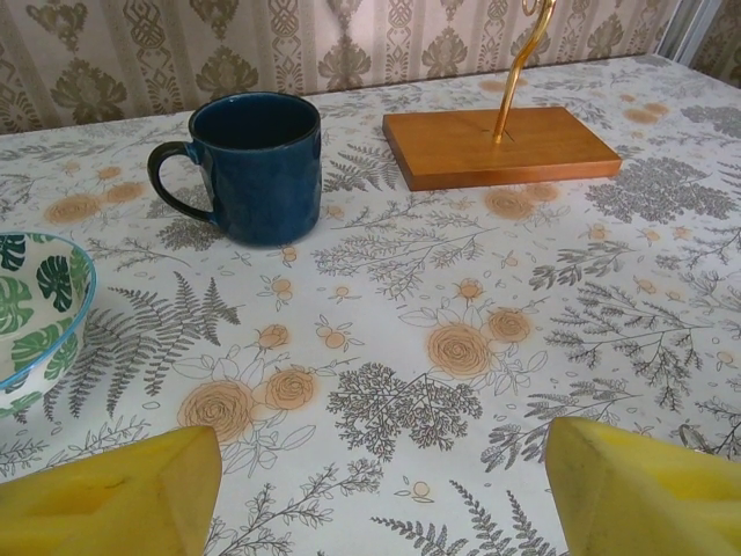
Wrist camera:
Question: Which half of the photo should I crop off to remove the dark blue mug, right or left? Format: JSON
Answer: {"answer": "left"}

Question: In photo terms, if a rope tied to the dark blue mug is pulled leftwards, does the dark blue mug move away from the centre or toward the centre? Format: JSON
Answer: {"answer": "away from the centre"}

